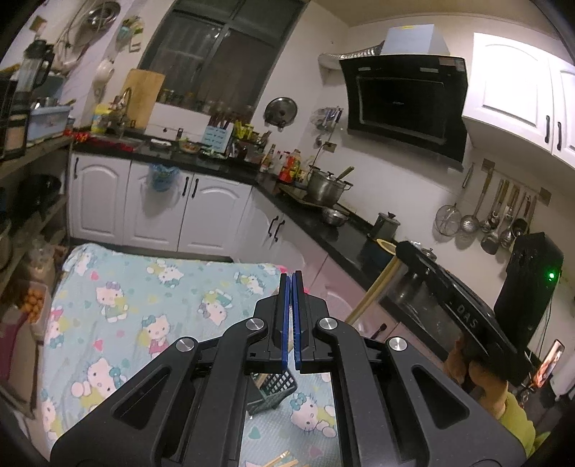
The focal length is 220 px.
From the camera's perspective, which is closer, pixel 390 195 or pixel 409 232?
pixel 409 232

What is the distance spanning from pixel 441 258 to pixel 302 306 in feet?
3.84

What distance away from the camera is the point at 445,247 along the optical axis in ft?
3.06

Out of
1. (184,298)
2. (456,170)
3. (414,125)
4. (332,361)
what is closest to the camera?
(332,361)

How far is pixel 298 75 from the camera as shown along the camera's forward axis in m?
1.73

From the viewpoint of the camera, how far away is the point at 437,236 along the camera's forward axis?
977mm

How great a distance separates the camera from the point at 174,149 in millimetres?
1390

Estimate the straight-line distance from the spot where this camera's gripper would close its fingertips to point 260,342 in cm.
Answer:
5.8

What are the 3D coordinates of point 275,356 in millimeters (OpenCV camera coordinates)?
(-4, 44, 68)

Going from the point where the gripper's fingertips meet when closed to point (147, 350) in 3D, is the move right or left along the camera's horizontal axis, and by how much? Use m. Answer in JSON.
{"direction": "left", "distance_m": 0.289}

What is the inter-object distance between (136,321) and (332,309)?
2.207 feet

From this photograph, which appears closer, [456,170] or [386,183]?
[456,170]

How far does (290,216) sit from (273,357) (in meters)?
1.02

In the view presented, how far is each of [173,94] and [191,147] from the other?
54.4cm

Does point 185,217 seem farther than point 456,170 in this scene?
Yes

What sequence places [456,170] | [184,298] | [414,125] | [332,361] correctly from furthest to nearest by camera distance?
[414,125] > [456,170] > [184,298] > [332,361]

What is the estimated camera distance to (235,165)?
1.68 meters

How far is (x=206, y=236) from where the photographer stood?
1.49m

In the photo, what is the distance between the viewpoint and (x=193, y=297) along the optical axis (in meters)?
0.54

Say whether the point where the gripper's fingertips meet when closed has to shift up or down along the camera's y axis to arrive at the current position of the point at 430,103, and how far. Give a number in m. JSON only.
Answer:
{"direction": "up", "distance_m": 0.678}

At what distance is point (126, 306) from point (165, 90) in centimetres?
170.8

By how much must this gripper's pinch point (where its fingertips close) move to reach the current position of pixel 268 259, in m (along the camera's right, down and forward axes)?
(-0.106, 0.136, 1.099)

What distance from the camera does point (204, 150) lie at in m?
1.58

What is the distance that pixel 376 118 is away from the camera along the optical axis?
3.970 ft

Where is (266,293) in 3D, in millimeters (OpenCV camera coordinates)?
(-68, 206, 688)

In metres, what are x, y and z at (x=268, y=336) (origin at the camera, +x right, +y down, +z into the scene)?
(-0.007, 0.041, 0.077)

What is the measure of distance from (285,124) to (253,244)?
3.937ft
